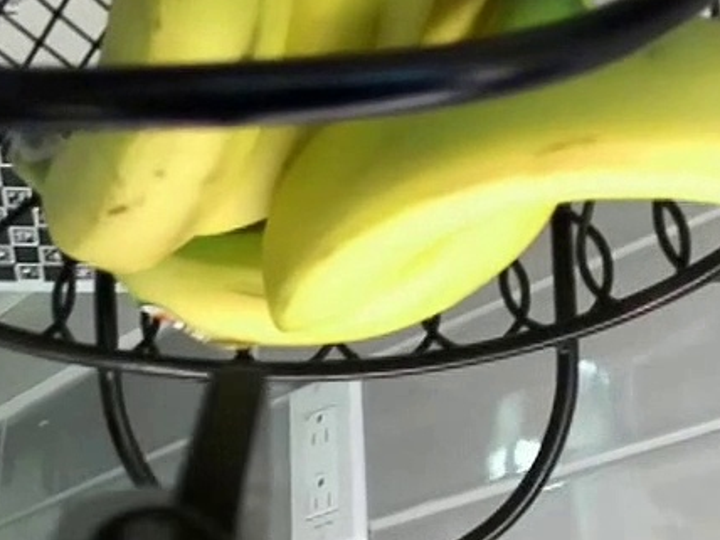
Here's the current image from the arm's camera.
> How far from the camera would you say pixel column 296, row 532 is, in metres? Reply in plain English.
Looking through the camera, pixel column 296, row 532 is about 0.791 metres away.
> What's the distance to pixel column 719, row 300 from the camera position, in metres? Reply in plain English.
The z-distance from the camera to pixel column 719, row 300 is 0.580 metres.
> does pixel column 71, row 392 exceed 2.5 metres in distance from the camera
no
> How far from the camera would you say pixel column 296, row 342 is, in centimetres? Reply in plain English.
Measured from the camera, pixel column 296, row 342 is 33.3 centimetres away.
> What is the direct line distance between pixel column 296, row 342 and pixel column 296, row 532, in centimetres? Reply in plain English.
In the real scene, pixel column 296, row 342 and pixel column 296, row 532 are separated by 48.3 centimetres, point to point.
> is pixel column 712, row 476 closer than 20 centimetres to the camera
no
